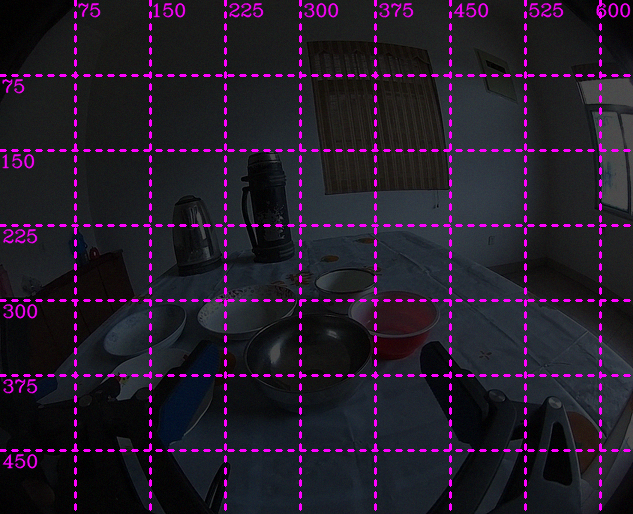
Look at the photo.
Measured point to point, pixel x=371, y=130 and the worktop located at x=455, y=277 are 1.8 m apart.
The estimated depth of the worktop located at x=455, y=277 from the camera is 0.5 m.
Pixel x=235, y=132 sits 1.7 m from the camera.
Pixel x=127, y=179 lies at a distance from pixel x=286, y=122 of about 1.7 m.
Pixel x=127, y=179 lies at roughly 1.7 m from the camera.
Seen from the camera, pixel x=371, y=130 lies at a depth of 1.8 m.
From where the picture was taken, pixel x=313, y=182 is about 1.9 m away.
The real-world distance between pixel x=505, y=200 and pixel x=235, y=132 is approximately 2.8 m.
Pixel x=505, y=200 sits 2.0 m from the camera.
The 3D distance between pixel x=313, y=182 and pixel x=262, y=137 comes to 0.6 m.
